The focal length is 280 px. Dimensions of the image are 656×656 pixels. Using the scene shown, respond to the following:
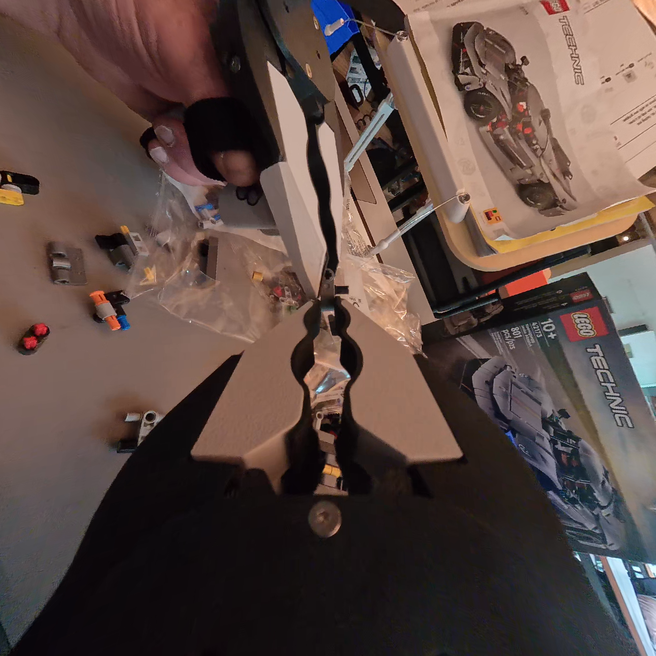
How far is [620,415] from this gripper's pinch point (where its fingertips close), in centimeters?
46.6

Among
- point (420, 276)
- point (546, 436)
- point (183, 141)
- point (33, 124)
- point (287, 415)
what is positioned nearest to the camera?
point (287, 415)

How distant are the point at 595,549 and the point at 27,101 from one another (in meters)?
0.812

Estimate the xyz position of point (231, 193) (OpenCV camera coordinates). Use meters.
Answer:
(-0.053, -0.073, 0.150)

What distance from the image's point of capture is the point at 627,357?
35.5 centimetres

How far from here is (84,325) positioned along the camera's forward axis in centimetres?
16.6

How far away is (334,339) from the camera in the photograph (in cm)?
28.3

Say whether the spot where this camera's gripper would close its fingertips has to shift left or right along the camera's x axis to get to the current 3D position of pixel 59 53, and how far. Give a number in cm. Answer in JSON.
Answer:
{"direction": "left", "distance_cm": 20.4}

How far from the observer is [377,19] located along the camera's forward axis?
309mm

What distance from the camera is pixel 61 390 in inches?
5.91

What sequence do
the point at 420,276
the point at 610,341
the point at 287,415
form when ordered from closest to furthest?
the point at 287,415 → the point at 610,341 → the point at 420,276

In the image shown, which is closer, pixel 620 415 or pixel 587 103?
pixel 587 103

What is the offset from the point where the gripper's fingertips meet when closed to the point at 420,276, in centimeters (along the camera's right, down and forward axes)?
(45.3, -23.7, 119.3)

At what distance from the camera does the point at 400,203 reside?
6.558 feet

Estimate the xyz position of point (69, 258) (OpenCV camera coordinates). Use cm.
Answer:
(-15.7, -4.3, 16.8)

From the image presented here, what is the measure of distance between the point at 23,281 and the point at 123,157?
0.407 ft

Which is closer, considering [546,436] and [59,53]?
[59,53]

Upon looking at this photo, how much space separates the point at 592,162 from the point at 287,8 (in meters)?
0.353

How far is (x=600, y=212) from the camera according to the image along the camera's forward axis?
0.952 feet

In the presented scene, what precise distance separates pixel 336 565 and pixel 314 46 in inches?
8.64

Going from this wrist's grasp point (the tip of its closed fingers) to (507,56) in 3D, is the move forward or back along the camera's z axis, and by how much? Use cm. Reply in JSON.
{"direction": "forward", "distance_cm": 14.0}

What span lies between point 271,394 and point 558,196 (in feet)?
1.208

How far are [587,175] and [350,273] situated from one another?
0.897 feet

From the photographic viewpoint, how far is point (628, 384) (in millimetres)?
358

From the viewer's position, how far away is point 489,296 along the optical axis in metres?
1.269

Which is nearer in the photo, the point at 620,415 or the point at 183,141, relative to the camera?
the point at 183,141

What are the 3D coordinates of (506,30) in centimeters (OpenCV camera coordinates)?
(19.3, -32.0, 29.6)
